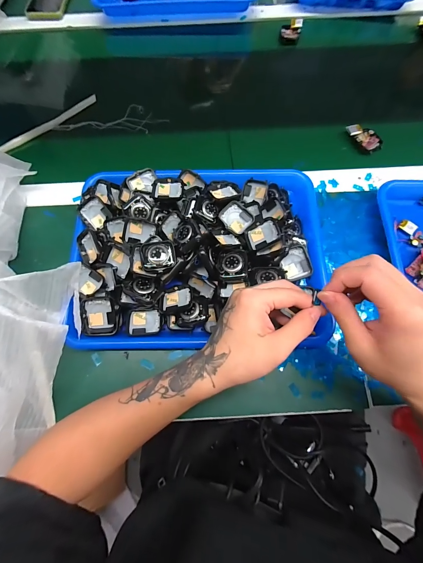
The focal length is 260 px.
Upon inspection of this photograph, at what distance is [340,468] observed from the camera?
0.441m

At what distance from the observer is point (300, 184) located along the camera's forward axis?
1.212 feet

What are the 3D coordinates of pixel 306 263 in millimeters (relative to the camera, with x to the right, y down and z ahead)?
(122, -24, 334)

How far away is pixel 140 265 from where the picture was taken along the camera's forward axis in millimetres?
313

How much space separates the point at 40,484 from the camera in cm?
24.1

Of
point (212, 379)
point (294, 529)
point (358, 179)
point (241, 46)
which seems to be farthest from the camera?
point (241, 46)

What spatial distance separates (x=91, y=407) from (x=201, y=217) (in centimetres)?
25.2

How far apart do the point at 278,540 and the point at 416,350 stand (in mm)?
255

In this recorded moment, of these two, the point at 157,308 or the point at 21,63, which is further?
the point at 21,63

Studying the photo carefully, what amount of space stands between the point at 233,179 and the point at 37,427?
398 millimetres

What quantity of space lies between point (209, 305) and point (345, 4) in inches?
27.12

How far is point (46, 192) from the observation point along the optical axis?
16.81 inches

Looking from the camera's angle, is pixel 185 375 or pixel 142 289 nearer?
pixel 185 375

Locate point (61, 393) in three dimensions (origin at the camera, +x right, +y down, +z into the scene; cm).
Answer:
(-18.0, 13.4, 31.1)

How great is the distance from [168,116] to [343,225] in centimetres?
118.9

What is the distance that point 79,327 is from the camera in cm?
30.0

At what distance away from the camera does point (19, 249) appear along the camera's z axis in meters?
0.359

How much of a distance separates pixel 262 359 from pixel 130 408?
131 mm

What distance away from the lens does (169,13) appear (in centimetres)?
51.1

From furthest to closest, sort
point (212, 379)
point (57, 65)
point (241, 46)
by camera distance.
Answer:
1. point (57, 65)
2. point (241, 46)
3. point (212, 379)

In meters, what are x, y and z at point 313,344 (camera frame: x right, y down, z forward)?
(0.128, 0.079, 0.332)

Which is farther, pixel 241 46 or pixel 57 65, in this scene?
pixel 57 65

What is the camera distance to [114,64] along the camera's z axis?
1.074 metres
